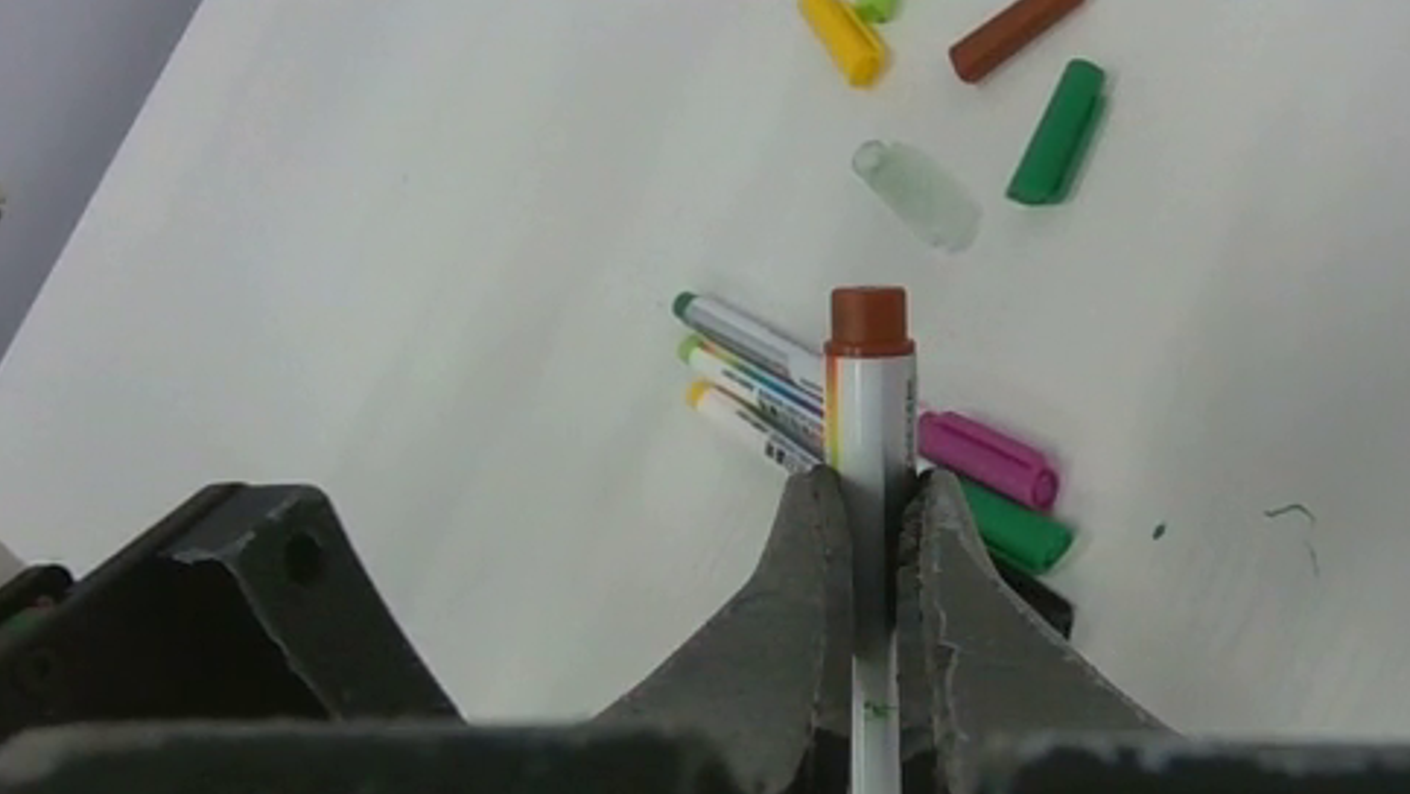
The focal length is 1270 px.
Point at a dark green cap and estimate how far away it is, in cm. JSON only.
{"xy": [1052, 156], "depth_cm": 33.7}
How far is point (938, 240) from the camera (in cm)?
35.5
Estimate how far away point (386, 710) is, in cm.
17.8
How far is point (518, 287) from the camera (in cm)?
44.0
